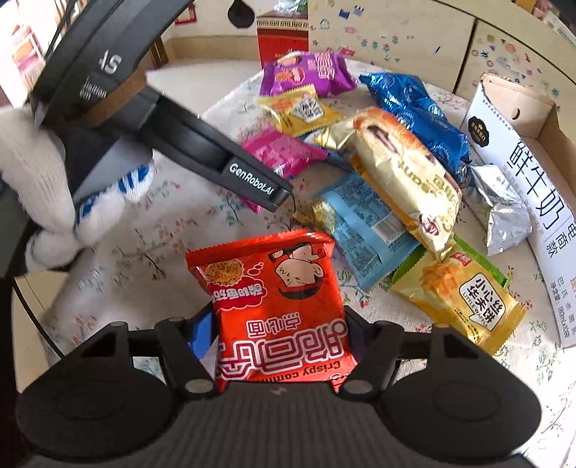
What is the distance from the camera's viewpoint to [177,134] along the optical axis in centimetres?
8.9

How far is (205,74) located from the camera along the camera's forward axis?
942 millimetres

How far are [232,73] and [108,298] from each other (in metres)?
1.015

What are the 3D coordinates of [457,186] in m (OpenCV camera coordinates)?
(0.134, -0.039, 0.180)

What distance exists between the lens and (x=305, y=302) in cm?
11.6

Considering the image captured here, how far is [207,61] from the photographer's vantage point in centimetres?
101.8

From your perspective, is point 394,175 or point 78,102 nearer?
point 78,102

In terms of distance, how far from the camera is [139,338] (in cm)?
7.6

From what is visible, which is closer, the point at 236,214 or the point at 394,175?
the point at 394,175

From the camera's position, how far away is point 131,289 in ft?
0.593

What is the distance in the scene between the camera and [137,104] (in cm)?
7.8

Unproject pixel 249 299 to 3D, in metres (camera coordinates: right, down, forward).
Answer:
(-0.017, 0.029, 0.116)

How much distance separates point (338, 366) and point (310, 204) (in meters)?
0.129

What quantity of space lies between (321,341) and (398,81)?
284 millimetres

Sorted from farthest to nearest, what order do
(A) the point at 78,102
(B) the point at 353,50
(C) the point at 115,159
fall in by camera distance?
(B) the point at 353,50, (C) the point at 115,159, (A) the point at 78,102

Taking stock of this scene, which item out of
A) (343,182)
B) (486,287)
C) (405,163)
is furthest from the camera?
(343,182)

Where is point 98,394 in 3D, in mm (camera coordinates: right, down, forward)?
(-43, 36, 42)

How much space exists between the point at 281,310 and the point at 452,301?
0.100 m

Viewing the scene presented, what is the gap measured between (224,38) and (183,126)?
3.932ft

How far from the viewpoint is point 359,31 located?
0.334 meters

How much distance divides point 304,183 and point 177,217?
111 millimetres

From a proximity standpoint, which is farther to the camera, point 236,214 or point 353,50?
point 353,50

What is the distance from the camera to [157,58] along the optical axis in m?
1.014
